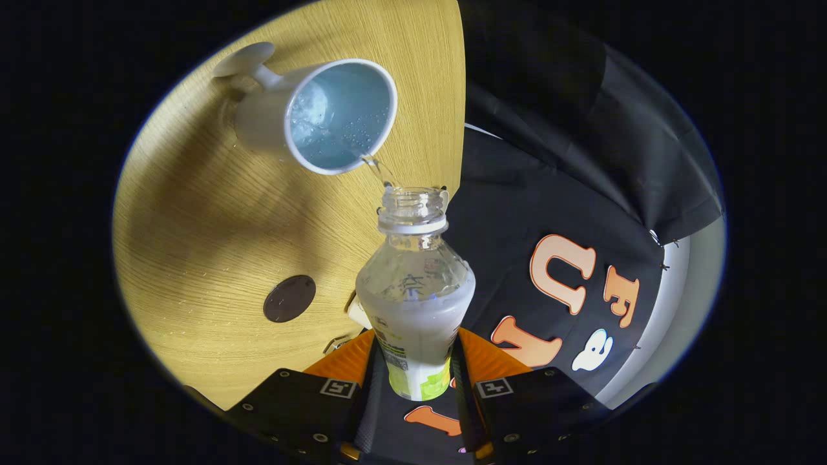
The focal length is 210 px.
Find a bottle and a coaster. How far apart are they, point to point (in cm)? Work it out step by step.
Bottle: at (415, 303), depth: about 8.1 cm
Coaster: at (290, 299), depth: about 26.1 cm
Gap in the image plane: about 20.2 cm
Depth gap = 26.1 - 8.1 = 18.0 cm
Straight-line distance = sqrt(gap in the image plane^2 + depth gap^2) = sqrt(20.2^2 + 18.0^2) = 27.1 cm
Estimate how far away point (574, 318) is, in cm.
60.6
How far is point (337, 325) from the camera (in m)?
0.521
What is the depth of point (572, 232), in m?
0.759
